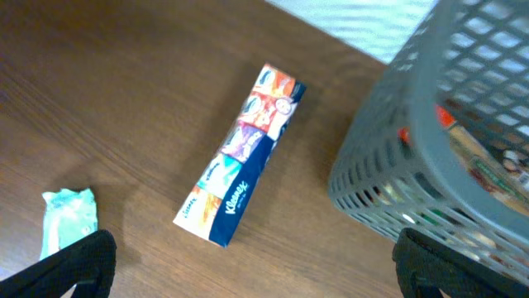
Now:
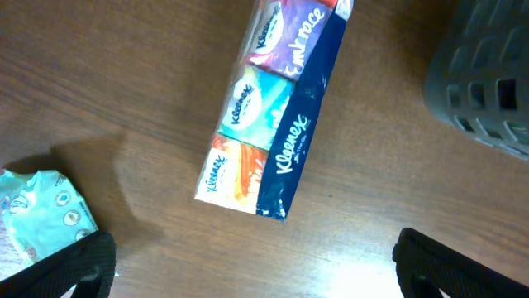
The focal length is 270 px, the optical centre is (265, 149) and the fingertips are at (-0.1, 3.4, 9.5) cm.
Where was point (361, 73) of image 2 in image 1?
[289, 173]
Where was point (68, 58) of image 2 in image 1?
[122, 138]
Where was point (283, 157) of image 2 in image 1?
[230, 203]
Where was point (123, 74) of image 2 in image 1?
[150, 151]
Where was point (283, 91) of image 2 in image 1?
[236, 167]
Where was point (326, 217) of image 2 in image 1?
[259, 267]
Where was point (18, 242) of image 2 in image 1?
[55, 231]
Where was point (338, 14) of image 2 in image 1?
[269, 136]
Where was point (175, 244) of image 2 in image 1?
[146, 270]
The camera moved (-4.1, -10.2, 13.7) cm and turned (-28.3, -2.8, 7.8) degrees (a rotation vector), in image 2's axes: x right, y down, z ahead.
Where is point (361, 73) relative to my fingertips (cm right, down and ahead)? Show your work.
Match in image 1: (289, 173)
Lens distortion: small
Without the rotation = (289, 173) rotated by (28.3, 2.8, -7.8) degrees = (299, 28)
Disparity in x = 299 - 361 = -62 px
Pixels from centre = 299 - 265 = 34 px
Depth = (focal length * move right - pixels from centre * move ahead) / disparity = (270 * (-4.1) - 34 * 13.7) / (-62) = (-1107 - 465.8) / (-62) = -1572.8 / (-62) = 25.4 cm
Right of the camera ≈ 9.2 cm
Down from the camera ≈ -7.3 cm
From the fingertips = (right, down, depth) - fingertips = (9.2, -7.3, 25.4) - (-0.1, 3.4, 9.5) = (9.3, -10.7, 15.9) cm
Would the fingertips close on that exact spot? no
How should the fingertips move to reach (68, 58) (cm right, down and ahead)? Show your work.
Match in image 1: (122, 138)
Lens distortion: small
Without the rotation = (122, 138) rotated by (28.3, 2.8, -7.8) degrees = (111, 15)
Disparity in x = 111 - 68 = 43 px
Pixels from centre = 111 - 265 = -154 px
Depth = (focal length * move right - pixels from centre * move ahead) / disparity = (270 * (-4.1) - (-154) * 13.7) / 43 = (-1107 - (-2109.8)) / 43 = 1002.8 / 43 = 23.3 cm
Right of the camera ≈ -17.3 cm
Down from the camera ≈ -8.0 cm
From the fingertips = (right, down, depth) - fingertips = (-17.3, -8.0, 23.3) - (-0.1, 3.4, 9.5) = (-17.2, -11.4, 13.8) cm
Would the fingertips close on that exact spot? no
